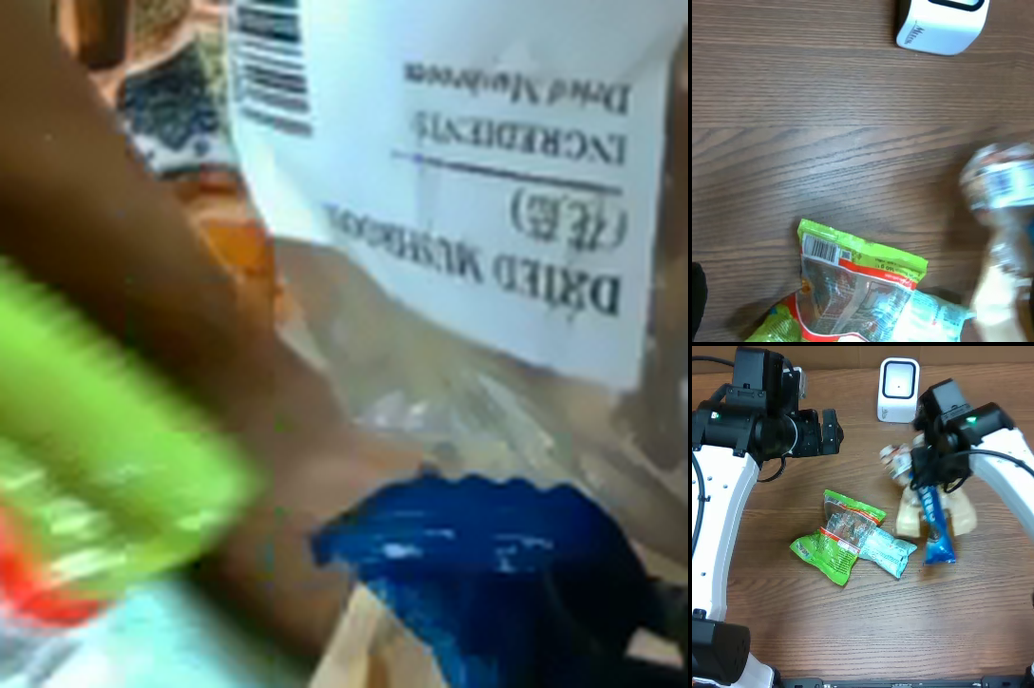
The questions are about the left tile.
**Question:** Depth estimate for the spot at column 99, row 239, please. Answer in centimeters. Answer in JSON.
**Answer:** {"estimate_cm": 25.9}

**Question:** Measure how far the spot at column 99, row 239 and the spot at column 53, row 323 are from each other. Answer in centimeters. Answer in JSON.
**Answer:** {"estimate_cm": 3.6}

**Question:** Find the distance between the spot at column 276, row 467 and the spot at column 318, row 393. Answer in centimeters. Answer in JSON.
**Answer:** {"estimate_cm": 1.5}

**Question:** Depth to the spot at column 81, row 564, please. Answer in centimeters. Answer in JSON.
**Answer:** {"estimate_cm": 22.6}

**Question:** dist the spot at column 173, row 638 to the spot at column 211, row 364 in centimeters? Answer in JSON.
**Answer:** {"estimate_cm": 4.3}

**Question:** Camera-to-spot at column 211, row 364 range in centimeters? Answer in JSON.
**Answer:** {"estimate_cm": 25.7}

